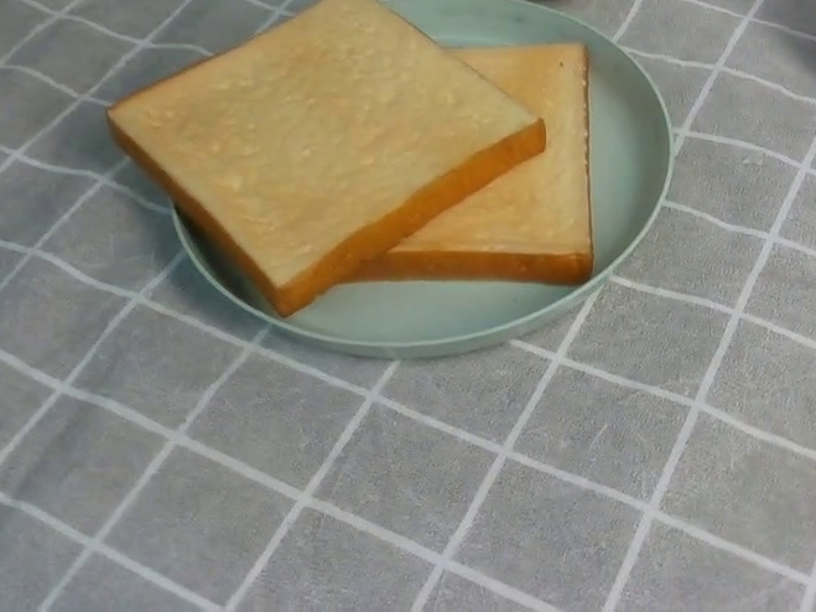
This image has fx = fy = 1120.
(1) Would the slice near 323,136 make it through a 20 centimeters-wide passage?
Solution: Yes
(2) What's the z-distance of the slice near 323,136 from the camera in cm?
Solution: I'd say 39.9 centimeters.
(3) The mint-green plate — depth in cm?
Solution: The camera is 38.1 centimeters from the mint-green plate.
